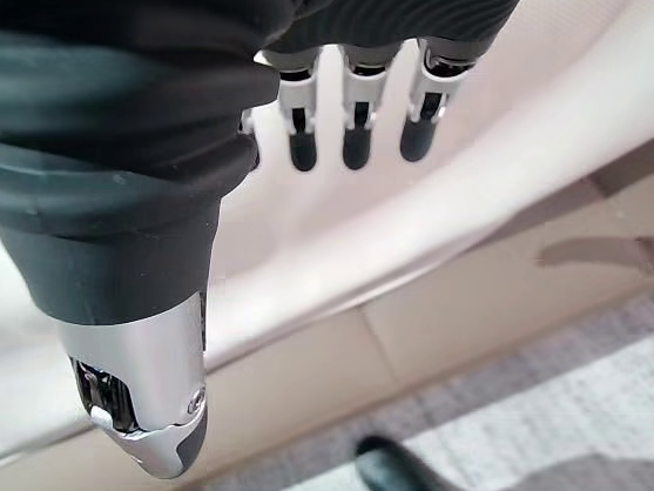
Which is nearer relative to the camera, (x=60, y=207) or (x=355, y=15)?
(x=60, y=207)

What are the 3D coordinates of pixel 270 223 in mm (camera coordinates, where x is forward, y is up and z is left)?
(258, 16, 40)

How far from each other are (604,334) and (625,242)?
0.270 metres

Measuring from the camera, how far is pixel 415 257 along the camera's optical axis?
0.302 metres

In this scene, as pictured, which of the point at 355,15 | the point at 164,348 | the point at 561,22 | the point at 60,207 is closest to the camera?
the point at 60,207

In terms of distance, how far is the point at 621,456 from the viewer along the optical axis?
17.31 inches

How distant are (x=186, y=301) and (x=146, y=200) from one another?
23mm

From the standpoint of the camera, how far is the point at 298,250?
0.905ft

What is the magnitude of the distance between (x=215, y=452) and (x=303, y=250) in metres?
0.196

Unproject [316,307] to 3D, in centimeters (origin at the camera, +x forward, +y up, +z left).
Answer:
(30.5, -5.2, 0.9)

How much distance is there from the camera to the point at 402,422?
49.7 centimetres

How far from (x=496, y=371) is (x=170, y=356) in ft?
1.732

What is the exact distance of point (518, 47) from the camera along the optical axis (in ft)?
0.763

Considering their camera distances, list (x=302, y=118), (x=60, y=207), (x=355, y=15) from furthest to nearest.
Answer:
(x=302, y=118) → (x=355, y=15) → (x=60, y=207)

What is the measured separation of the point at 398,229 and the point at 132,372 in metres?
0.240

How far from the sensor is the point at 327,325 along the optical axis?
0.313 m

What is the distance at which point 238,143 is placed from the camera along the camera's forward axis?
6.4cm

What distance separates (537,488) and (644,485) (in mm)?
113

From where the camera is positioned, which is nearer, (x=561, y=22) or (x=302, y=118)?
(x=302, y=118)

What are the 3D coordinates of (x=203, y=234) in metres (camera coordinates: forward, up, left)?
(0.063, 0.002, 0.021)

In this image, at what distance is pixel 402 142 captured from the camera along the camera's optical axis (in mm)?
183

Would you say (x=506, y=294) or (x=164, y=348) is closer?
(x=164, y=348)

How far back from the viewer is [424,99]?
0.157 metres
